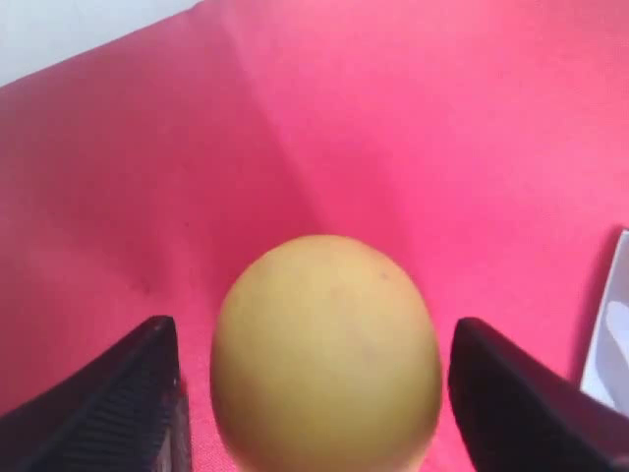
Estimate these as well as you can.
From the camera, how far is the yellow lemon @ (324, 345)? 97 millimetres
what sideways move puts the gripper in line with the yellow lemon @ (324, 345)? 3 millimetres to the right
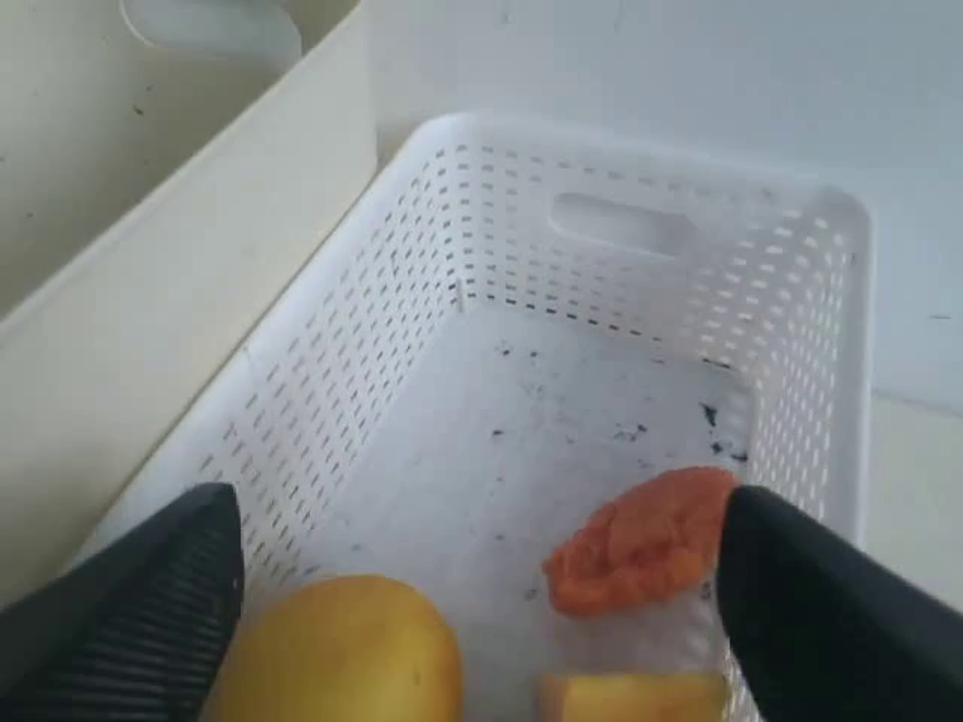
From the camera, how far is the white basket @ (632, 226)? 260 millimetres
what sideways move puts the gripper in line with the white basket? 56 millimetres to the right
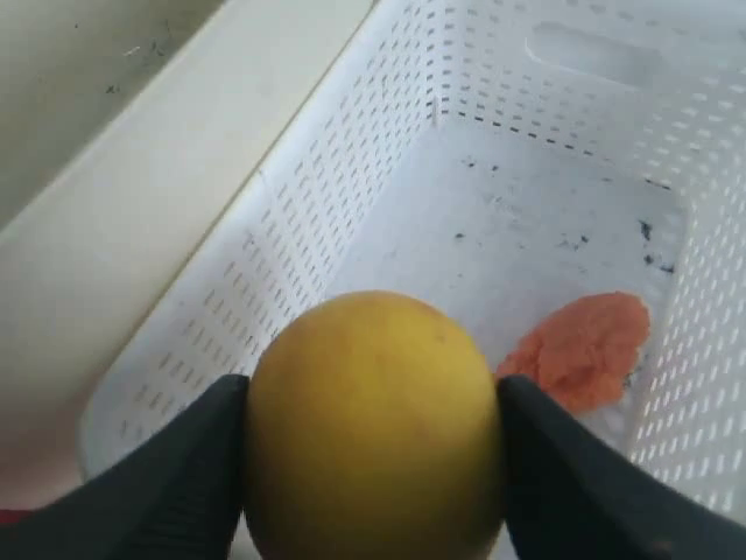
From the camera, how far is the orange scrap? 191 millimetres
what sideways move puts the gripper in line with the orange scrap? 70 millimetres to the right
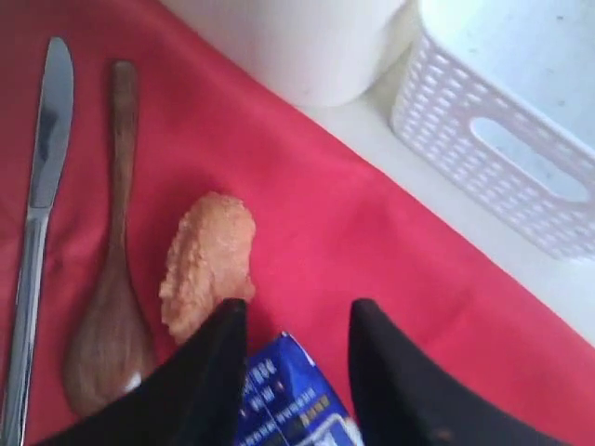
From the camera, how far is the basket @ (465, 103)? 192 millimetres
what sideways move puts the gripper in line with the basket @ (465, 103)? 72 millimetres to the right
